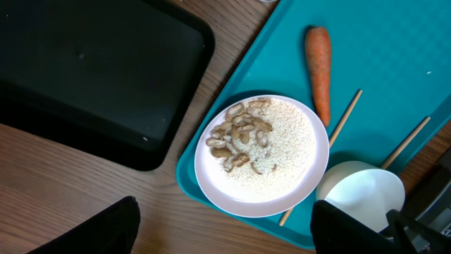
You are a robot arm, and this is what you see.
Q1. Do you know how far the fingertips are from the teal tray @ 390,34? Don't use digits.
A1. thirty-three centimetres

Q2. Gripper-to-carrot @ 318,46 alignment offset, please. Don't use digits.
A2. right: eleven centimetres; up: four centimetres

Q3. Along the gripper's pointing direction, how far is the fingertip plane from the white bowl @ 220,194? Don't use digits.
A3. eighteen centimetres

